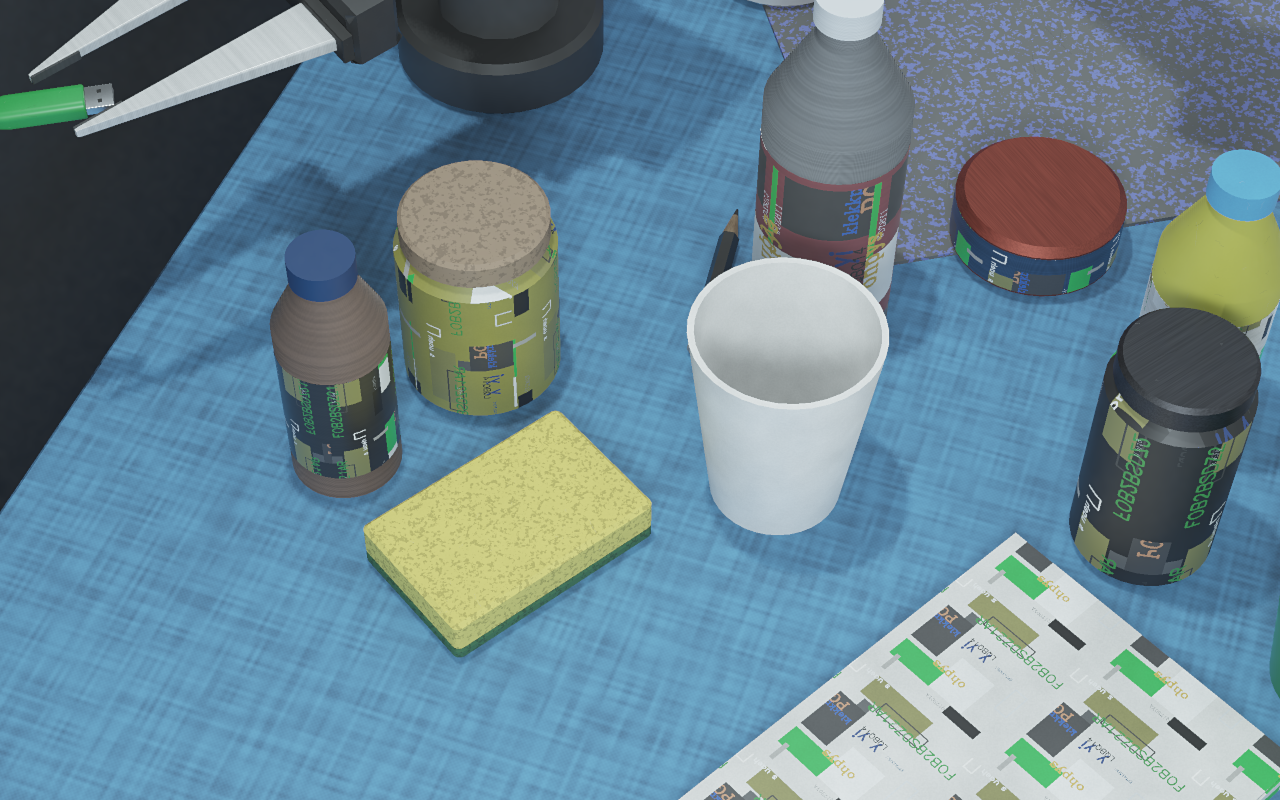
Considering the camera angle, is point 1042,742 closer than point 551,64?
Yes

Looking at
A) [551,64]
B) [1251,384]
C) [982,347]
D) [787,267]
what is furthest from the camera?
[551,64]

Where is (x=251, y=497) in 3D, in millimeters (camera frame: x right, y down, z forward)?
(-179, 45, 1086)

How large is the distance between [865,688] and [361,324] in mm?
267

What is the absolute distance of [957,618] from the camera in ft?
3.389

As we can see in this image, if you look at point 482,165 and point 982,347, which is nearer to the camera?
point 482,165

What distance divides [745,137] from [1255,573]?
1.174 feet

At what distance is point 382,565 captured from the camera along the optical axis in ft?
3.439

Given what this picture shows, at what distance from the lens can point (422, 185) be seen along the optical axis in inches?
42.07

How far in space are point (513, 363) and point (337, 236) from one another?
0.121 m

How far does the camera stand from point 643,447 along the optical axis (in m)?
1.107

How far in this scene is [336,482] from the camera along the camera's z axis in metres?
1.077

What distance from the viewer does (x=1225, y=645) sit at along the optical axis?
1.039m

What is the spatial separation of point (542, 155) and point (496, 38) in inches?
2.63

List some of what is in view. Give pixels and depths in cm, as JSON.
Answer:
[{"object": "can", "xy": [1037, 216], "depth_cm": 115.4}, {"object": "bottle", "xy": [836, 149], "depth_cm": 103.5}]

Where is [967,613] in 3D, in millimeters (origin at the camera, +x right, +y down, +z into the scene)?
(144, 94, 1035)

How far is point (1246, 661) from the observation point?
3.390 feet

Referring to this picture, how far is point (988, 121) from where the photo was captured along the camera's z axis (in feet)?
4.092
